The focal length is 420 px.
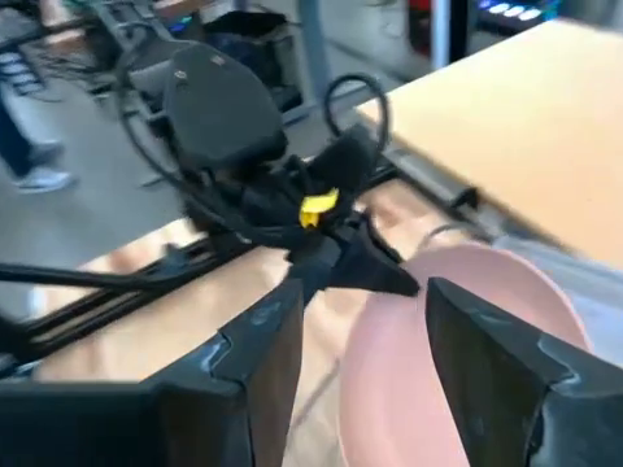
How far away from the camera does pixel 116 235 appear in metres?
2.09

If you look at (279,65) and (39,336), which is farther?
(279,65)

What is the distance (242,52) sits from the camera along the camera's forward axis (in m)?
2.59

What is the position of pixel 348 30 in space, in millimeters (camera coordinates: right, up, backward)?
(317, 1728, -3569)

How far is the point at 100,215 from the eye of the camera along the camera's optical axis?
7.314ft

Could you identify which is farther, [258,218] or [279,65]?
[279,65]

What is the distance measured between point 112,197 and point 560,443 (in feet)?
8.34

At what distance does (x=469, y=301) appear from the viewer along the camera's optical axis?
0.296 feet

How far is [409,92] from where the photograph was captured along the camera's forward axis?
1115 millimetres

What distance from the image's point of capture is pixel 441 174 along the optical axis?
849 millimetres

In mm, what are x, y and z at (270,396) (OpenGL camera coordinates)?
(-7, -27, -71)

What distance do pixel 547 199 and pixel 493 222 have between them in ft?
0.35

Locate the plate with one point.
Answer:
[392,369]

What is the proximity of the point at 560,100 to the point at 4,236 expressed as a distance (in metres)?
2.56

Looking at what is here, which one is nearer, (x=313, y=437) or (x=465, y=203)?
(x=313, y=437)

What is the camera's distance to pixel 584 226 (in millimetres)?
686

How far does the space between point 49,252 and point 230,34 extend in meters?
1.65

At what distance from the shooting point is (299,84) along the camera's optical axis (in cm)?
268.8
